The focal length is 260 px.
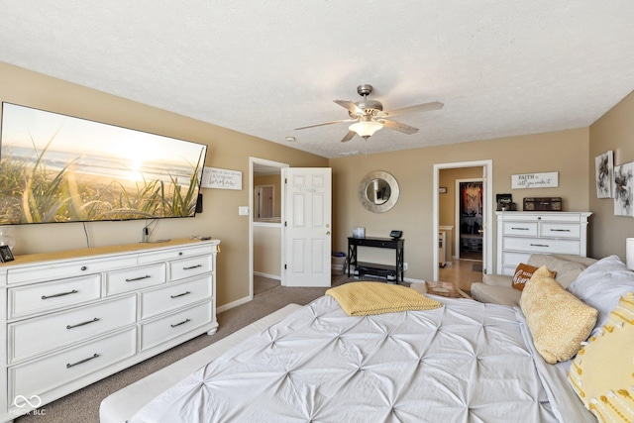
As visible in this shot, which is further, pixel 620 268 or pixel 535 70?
pixel 535 70

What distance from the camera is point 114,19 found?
1466 millimetres

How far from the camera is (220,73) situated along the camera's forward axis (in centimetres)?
205

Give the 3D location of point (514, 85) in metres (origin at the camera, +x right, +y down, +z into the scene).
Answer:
(1.68, -1.07, 2.22)

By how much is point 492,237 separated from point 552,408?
3612 mm

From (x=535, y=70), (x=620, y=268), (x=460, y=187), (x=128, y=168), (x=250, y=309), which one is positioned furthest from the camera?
(x=460, y=187)

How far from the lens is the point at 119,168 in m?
2.34

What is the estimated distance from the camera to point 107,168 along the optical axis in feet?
7.45

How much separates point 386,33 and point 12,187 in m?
2.73

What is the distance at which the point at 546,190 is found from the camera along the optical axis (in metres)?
3.68

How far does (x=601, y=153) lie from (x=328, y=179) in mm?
3394

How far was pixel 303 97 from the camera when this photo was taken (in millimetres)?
2467

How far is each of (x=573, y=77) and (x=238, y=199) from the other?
3589mm

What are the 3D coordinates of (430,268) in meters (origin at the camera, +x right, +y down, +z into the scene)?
(1.97, 1.00, 4.54)

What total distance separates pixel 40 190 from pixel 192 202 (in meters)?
1.20

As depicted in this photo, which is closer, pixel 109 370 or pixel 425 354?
pixel 425 354

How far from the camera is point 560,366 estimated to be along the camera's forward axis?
1.17 m

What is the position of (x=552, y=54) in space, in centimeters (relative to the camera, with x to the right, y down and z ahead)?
(159, -106, 177)

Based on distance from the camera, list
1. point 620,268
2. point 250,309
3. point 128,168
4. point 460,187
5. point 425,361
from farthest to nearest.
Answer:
1. point 460,187
2. point 250,309
3. point 128,168
4. point 620,268
5. point 425,361

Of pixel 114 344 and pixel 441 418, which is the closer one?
pixel 441 418

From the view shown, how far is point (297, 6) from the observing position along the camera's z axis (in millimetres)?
1363

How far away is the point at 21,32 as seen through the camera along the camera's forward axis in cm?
156

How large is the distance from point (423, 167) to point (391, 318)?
349 centimetres
